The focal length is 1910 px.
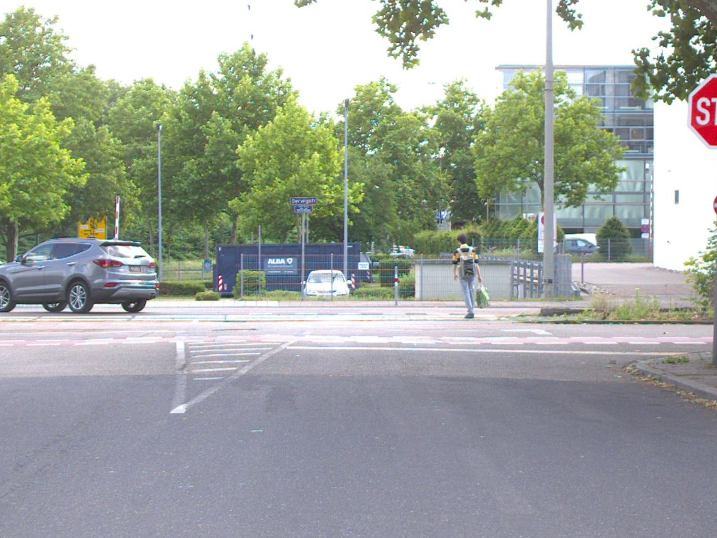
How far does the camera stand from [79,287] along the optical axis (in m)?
43.7

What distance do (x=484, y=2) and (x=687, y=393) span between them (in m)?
9.81

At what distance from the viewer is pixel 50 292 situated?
44346mm

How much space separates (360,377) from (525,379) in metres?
1.92

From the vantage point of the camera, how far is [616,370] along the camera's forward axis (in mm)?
24102

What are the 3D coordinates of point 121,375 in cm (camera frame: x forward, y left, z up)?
(2131, 265, -119)

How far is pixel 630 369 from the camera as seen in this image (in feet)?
78.8

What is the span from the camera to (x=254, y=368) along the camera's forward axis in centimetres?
2251

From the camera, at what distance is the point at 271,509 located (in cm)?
1067

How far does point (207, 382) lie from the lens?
20291mm

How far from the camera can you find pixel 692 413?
715 inches

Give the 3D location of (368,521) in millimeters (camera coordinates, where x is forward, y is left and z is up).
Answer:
(10392, -53, -1362)

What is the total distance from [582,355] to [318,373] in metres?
5.91

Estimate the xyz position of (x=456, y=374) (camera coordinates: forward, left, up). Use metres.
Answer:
(22.06, -1.13, -1.21)

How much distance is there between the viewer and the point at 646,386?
21.2 m
